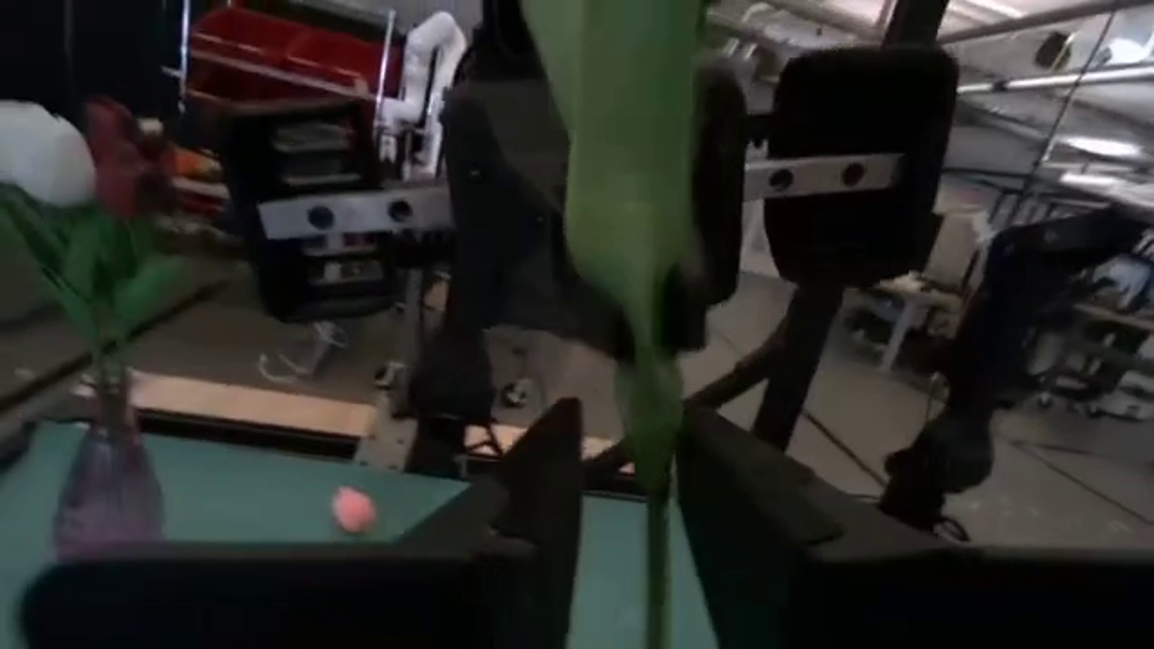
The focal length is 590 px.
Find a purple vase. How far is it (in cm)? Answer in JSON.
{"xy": [110, 507], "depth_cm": 43.6}
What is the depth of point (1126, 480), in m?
3.996
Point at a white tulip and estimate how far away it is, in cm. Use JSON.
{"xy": [45, 155], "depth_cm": 31.6}
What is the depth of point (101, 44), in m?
3.697
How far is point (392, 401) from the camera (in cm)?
74.5
